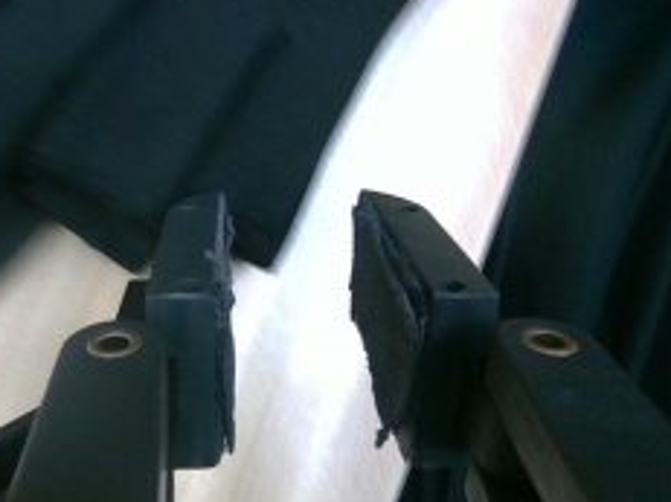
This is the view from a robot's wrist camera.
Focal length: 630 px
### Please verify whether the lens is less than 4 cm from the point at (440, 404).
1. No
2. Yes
1.

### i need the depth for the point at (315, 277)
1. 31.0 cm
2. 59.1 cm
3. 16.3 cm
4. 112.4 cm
3.

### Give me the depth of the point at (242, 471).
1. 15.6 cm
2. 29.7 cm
1.

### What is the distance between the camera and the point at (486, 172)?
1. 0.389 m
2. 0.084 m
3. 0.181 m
3.

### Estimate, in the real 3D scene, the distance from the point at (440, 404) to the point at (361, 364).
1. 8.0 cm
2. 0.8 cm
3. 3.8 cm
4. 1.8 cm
1.

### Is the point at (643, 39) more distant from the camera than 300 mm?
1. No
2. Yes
1.

